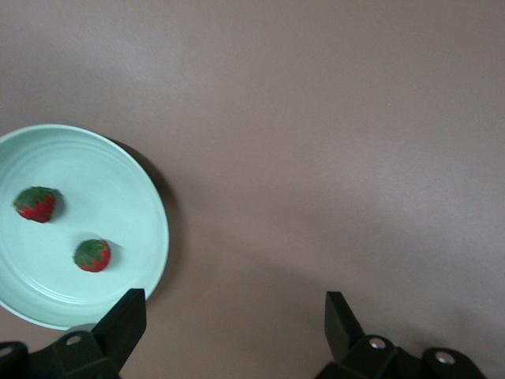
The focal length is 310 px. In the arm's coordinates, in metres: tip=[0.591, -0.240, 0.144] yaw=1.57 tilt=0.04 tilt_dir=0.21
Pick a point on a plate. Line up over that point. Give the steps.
Plate: at (153, 228)
Spot straight below the gripper: (243, 235)
Offset right in the image ≈ -0.089 m
Offset up in the image ≈ 0.011 m
Image right, in the arm's axes = (cos(yaw), sin(yaw)) = (cos(1.57), sin(1.57)) = (0.001, 1.000)
Image up, in the arm's axes = (-sin(yaw), cos(yaw)) = (-1.000, 0.001)
Move = offset right * image right + offset up * image up = -0.089 * (0.001, 1.000) + 0.011 * (-1.000, 0.001) = (-0.011, -0.089) m
Target = tip + move = (0.591, -0.240) + (-0.011, -0.089) = (0.580, -0.329) m
Distance to move = sqrt((-0.011)^2 + (-0.089)^2) = 0.090 m
Lined up before the move (within 0.02 m)? 0.090 >= 0.02, so no
